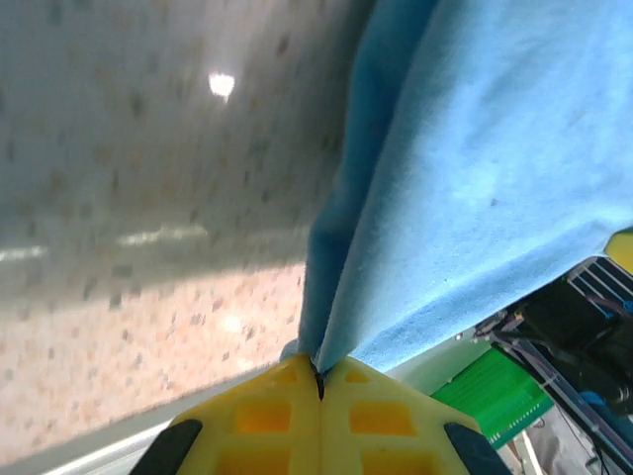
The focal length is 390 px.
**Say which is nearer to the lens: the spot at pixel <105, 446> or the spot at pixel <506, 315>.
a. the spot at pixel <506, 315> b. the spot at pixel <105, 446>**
b.

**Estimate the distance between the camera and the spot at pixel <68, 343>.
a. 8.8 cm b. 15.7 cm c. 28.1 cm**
a.

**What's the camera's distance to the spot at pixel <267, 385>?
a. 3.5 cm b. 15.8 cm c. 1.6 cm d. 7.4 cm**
d.

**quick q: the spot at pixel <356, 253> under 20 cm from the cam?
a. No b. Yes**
b.

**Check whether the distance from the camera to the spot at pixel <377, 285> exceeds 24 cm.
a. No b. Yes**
a.

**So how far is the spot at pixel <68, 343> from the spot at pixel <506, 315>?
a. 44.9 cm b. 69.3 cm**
a.

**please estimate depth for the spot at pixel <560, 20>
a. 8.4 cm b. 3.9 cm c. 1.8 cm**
a.

